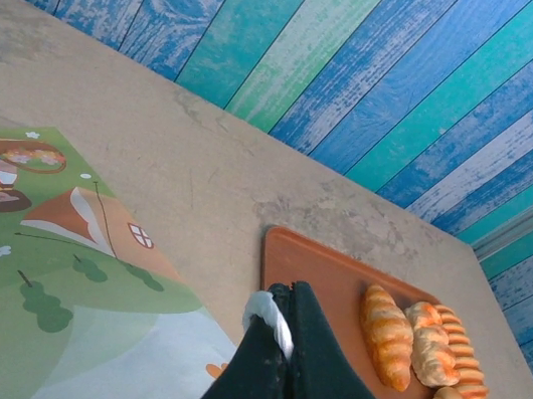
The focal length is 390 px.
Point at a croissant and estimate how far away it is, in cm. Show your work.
Pixel: (388, 335)
Edges: (373, 284), (405, 389)
Apparent size = sqrt((405 - 373)**2 + (389 - 284)**2) = 110 px
Real size ~ 13.4 cm
Depth = focal length * real size / apparent size = 390 * 13.4 / 110 = 47.5 cm
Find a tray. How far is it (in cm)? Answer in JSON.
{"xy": [295, 257], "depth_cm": 53.0}
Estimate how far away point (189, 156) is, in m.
0.533
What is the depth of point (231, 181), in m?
0.554
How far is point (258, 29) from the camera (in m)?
0.600
